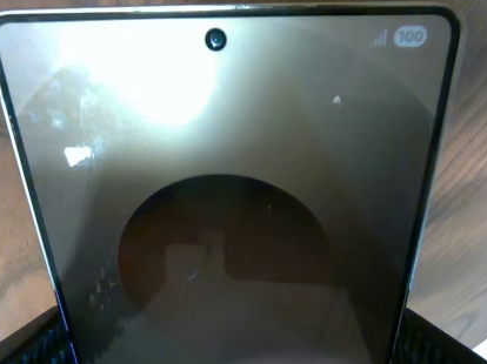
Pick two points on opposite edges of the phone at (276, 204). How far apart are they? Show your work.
Actual size ≈ 8.0 cm
Opposite edges: (29, 204), (426, 204)
Apparent size = 426 - 29 = 397 px
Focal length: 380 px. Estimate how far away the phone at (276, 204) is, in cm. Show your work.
Depth = focal length * actual size / apparent size = 380 * 8.0 / 397 = 7.7 cm
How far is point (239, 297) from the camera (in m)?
0.09
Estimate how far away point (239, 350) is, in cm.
9.4
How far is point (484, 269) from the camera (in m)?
0.38
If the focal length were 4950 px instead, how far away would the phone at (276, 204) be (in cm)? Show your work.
Depth = focal length * actual size / apparent size = 4950 * 8.0 / 397 = 99.7 cm
